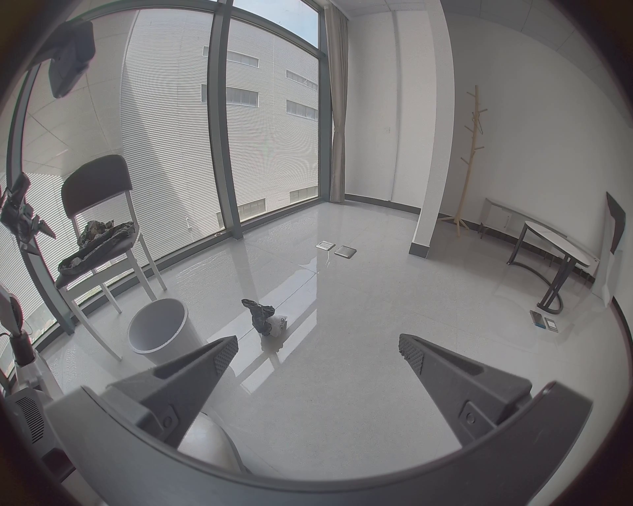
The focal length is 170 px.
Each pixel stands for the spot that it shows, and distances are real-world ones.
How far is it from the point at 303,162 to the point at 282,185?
1.476 feet

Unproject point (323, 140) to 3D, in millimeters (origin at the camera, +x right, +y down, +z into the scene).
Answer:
(97, -1513, 2008)

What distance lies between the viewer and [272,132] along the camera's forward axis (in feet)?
4.80

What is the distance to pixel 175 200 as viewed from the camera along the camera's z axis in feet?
3.23

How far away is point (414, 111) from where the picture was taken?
4.885 feet

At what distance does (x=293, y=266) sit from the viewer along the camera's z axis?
104.5 centimetres

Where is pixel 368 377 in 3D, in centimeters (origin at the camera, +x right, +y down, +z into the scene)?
(17.8, 41.8, 48.6)

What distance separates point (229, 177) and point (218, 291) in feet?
2.76

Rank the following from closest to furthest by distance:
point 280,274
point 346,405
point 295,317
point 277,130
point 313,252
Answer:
point 346,405 → point 295,317 → point 280,274 → point 313,252 → point 277,130

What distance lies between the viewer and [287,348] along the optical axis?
590 mm

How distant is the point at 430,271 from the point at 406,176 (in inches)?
61.11

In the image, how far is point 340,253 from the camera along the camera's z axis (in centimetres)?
117.8

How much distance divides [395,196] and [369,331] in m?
2.06

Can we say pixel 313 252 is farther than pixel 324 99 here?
No

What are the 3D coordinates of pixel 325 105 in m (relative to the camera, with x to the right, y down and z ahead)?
(0.124, -1.910, 1.755)

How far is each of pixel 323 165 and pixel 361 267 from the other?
173.5 centimetres

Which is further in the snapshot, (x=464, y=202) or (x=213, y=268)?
(x=464, y=202)

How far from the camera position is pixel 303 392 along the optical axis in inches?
17.70

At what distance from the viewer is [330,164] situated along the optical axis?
7.017 ft

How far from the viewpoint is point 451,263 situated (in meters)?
1.07

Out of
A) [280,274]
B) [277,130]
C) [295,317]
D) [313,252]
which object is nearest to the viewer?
[295,317]

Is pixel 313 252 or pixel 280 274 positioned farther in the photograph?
pixel 313 252

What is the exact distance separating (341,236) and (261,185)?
3.107ft
